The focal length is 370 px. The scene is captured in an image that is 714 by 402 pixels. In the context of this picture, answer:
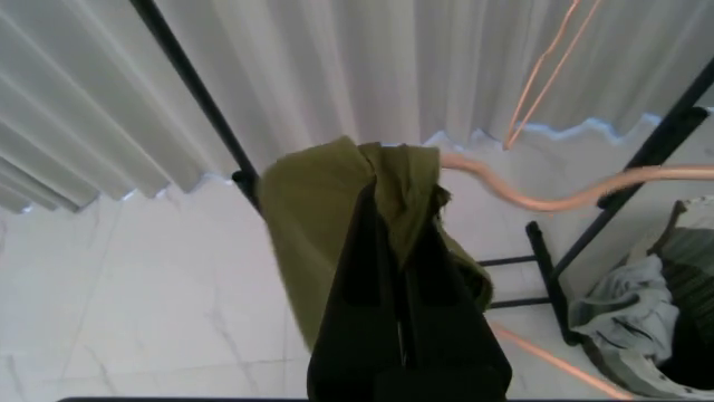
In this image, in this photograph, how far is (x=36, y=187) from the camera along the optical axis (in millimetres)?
1495

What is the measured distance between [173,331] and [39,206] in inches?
40.48

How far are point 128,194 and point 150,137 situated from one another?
0.428 metres

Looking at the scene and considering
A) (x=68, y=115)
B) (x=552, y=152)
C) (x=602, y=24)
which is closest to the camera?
(x=602, y=24)

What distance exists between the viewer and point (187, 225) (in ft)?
4.909

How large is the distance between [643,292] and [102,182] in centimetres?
186.6

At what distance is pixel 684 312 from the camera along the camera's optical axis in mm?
1028

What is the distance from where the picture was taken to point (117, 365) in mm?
1236

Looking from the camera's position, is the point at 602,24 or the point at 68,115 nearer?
the point at 602,24

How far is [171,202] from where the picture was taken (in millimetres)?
1570

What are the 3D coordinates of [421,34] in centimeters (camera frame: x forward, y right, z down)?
(107.0, 18.8, -50.3)

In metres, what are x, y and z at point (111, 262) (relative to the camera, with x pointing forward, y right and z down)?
(1.454, -1.014, 0.248)

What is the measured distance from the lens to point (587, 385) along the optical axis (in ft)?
3.327

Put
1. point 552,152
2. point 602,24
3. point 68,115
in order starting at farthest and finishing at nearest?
point 552,152 → point 68,115 → point 602,24

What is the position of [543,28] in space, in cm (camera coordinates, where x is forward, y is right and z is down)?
(103.8, 53.9, -50.6)

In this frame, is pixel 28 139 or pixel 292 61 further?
pixel 28 139

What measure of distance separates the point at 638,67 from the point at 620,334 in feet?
3.211

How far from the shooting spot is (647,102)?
1.341m

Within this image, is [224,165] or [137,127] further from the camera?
[224,165]

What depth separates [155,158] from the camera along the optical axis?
1.416 meters

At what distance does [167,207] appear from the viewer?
156.1 centimetres

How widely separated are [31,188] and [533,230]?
2.004m

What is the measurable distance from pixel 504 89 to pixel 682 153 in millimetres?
728
